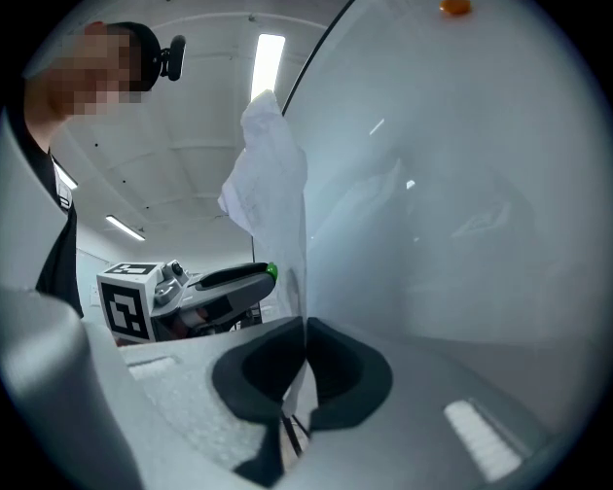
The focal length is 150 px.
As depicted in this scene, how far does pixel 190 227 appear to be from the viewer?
12.383 feet

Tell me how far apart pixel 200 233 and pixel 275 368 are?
4955mm

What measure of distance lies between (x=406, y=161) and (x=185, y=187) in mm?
4039

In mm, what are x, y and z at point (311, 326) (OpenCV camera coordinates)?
(4, 57, 95)

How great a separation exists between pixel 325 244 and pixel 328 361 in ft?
0.386

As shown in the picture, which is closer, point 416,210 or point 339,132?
point 416,210

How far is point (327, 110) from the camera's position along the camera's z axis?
0.165 meters

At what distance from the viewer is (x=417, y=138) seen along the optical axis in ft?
0.295

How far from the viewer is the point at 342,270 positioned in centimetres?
14.8

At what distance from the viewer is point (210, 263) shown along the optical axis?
3938 mm

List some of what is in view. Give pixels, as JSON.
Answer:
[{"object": "paper", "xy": [272, 183]}]

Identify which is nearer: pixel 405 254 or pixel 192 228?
pixel 405 254

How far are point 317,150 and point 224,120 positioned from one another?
108.36 inches

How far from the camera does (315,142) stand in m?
0.187

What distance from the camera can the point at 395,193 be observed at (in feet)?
0.359

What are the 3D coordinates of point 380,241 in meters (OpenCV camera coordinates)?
(0.065, -0.003, 0.120)

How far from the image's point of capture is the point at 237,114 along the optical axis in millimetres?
1708
